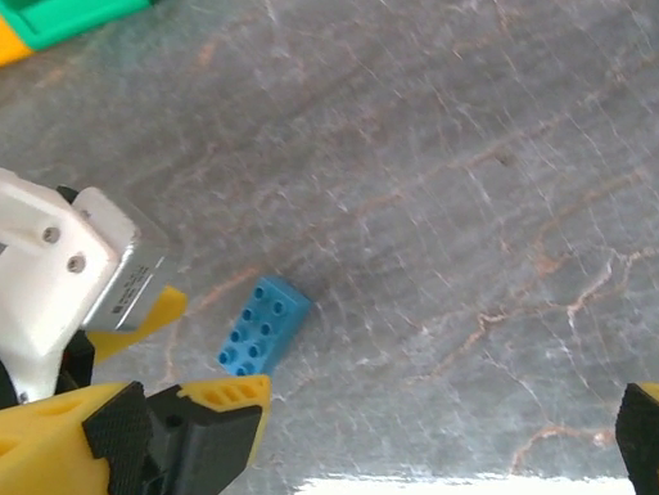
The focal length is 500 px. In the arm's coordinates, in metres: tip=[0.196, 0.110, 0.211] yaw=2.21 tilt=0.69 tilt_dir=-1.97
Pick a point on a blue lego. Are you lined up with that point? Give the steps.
Blue lego: at (274, 314)
Going straight down, the gripper lands at: (522, 324)
Gap right in the image ≈ -0.144 m
Gap up in the image ≈ 0.004 m
Image right, in the arm's axes = (cos(yaw), sin(yaw)) = (cos(2.21), sin(2.21)) = (-0.597, 0.803)
Image up, in the arm's axes = (-sin(yaw), cos(yaw)) = (-0.803, -0.597)
Move = gap right × image right + gap up × image up = -0.144 × (-0.597, 0.803) + 0.004 × (-0.803, -0.597) = (0.083, -0.118) m
Target = tip + move = (0.196, 0.110) + (0.083, -0.118) = (0.279, -0.008) m
Length of the move = √(0.083² + (-0.118)²) = 0.144 m
Lined up (within 0.02 m)? 0.144 ≥ 0.02, so no
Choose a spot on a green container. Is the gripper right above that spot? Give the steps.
Green container: at (48, 12)
Going straight down, the gripper lands at: (522, 324)
Gap right in the image ≈ -0.337 m
Gap up in the image ≈ 0.228 m
Image right, in the arm's axes = (cos(yaw), sin(yaw)) = (cos(2.21), sin(2.21)) = (-0.597, 0.803)
Image up, in the arm's axes = (-sin(yaw), cos(yaw)) = (-0.803, -0.597)
Move = gap right × image right + gap up × image up = -0.337 × (-0.597, 0.803) + 0.228 × (-0.803, -0.597) = (0.018, -0.407) m
Target = tip + move = (0.196, 0.110) + (0.018, -0.407) = (0.214, -0.297) m
Length of the move = √(0.018² + (-0.407)²) = 0.407 m
Lined up (within 0.02 m)? 0.407 ≥ 0.02, so no
